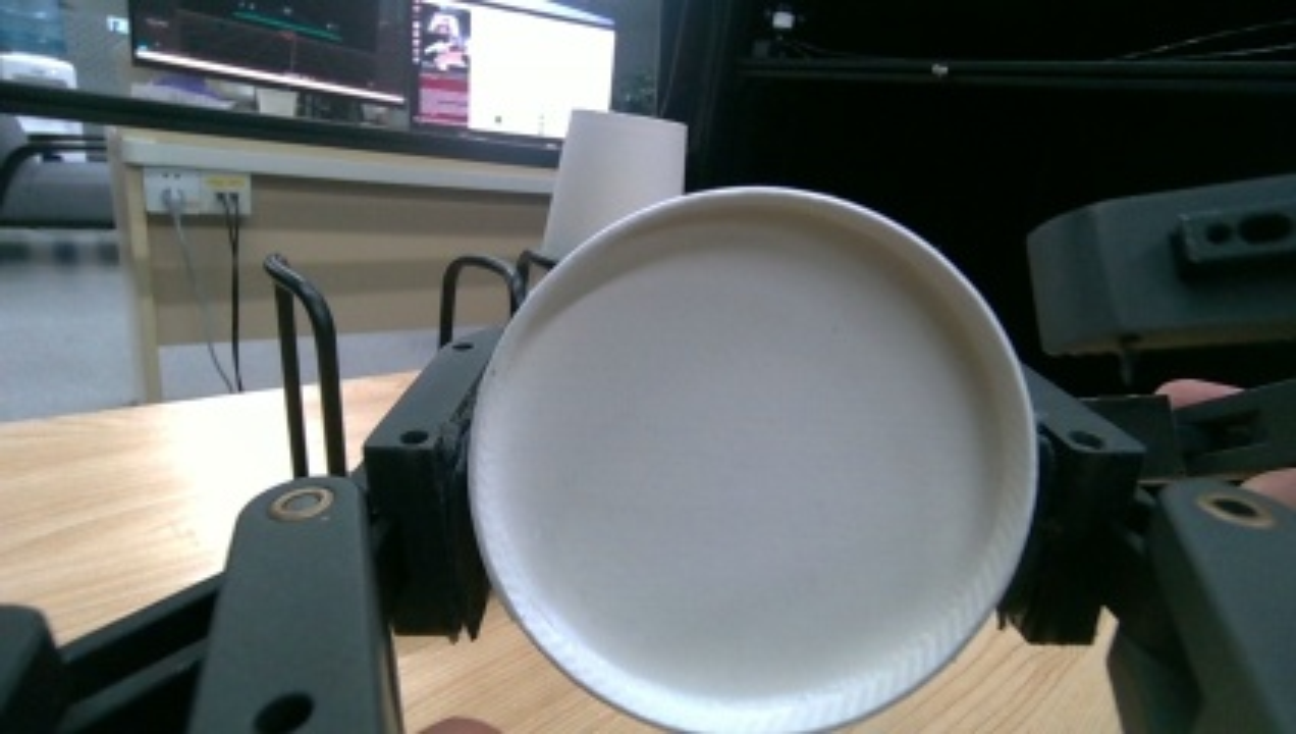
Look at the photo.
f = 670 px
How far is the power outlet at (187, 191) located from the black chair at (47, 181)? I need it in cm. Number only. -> 208.4
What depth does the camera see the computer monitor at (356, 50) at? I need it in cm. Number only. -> 170.9
